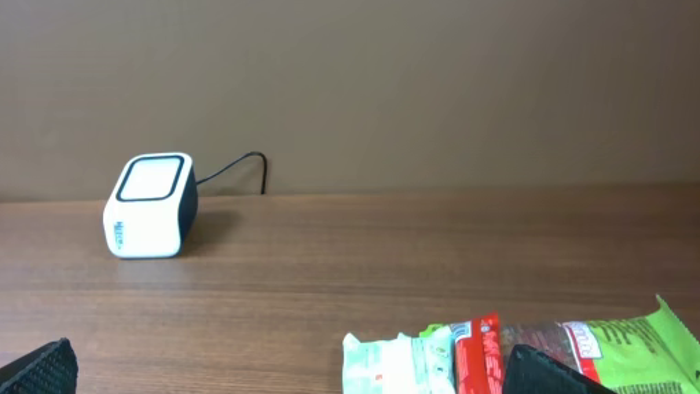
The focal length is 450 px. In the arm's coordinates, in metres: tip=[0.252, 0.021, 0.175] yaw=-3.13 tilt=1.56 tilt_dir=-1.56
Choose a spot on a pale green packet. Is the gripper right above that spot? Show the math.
Pale green packet: at (641, 354)
Spot straight below the gripper: below the image
Error right in the image: about 0.202 m
Error up in the image: about 0.136 m
Image right, in the arm's axes = (cos(yaw), sin(yaw)) = (cos(-3.13), sin(-3.13)) = (-1.000, -0.012)
Image up, in the arm's axes = (-sin(yaw), cos(yaw)) = (0.012, -1.000)
Move = error right * image right + error up * image up = 0.202 * (-1.000, -0.012) + 0.136 * (0.012, -1.000) = (-0.200, -0.138) m
Target = tip + move = (0.252, 0.021) + (-0.200, -0.138) = (0.052, -0.117) m
Distance to move = sqrt((-0.200)^2 + (-0.138)^2) = 0.243 m
Lined up (within 0.02 m)? 0.243 >= 0.02, so no
